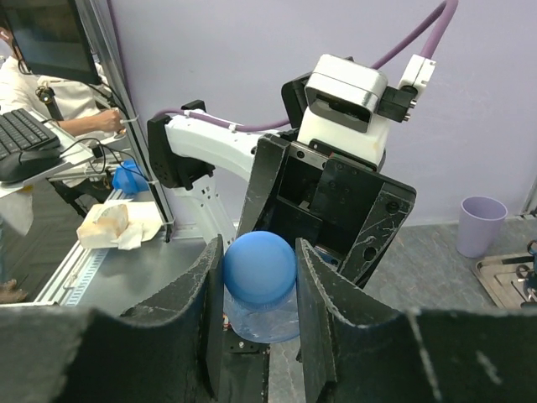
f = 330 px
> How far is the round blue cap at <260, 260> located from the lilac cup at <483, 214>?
78 cm
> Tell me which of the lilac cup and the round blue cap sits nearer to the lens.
the round blue cap
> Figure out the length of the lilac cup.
14 cm
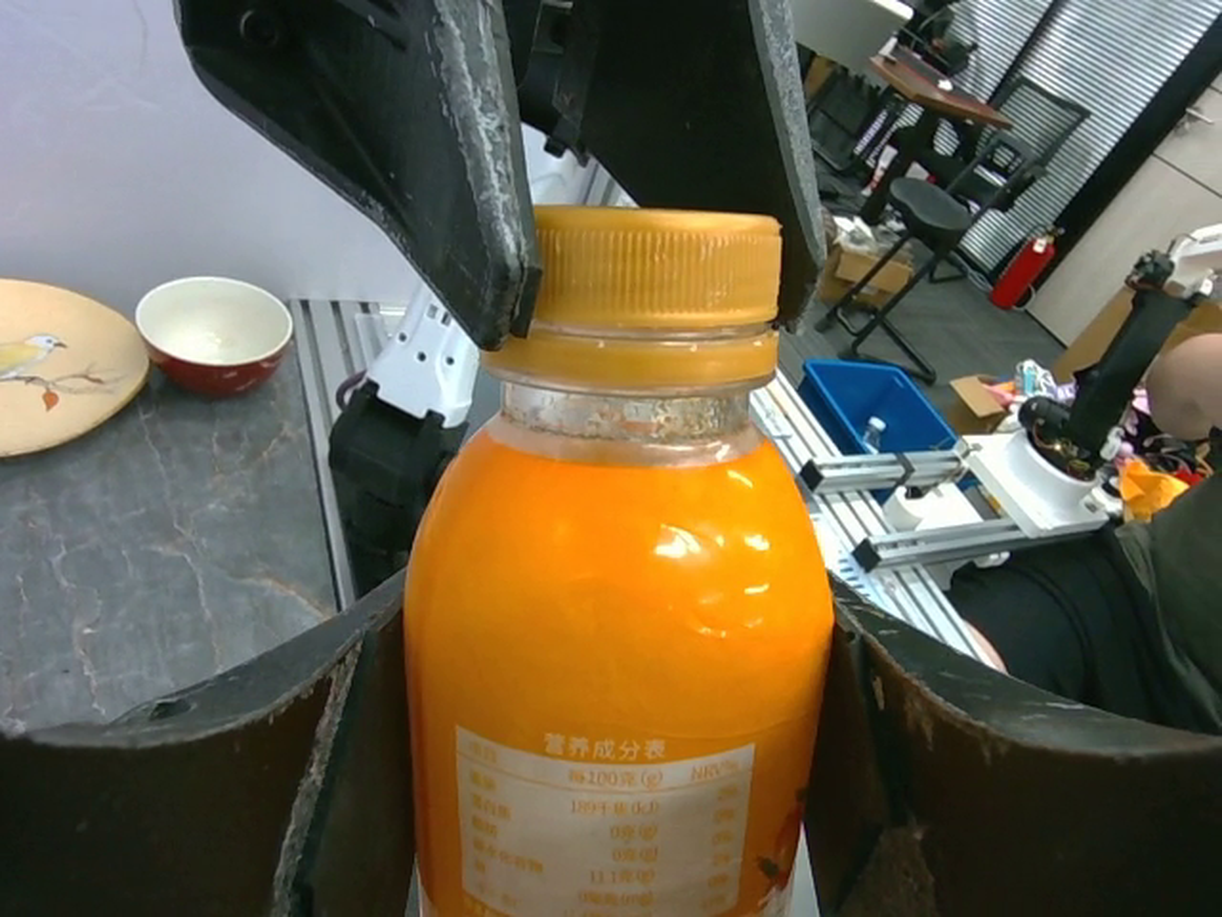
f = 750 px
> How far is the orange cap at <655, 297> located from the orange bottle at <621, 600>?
3 cm
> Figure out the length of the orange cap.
3 cm
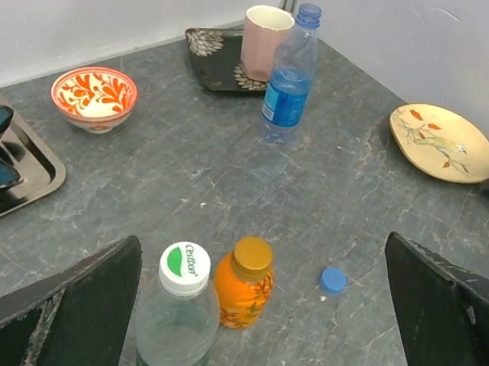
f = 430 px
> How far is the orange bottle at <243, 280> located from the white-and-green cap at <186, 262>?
16 cm
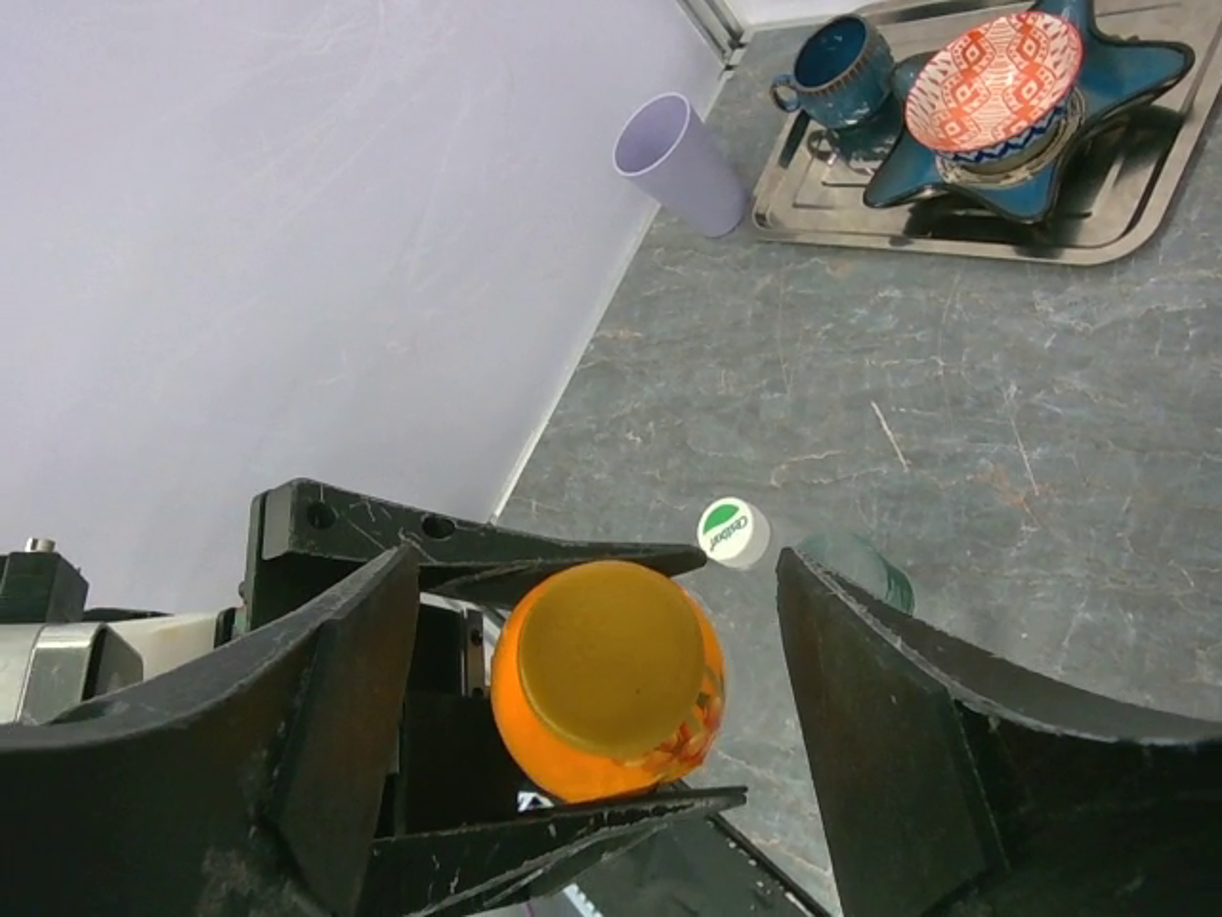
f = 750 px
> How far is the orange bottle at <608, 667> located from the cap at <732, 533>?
20 cm
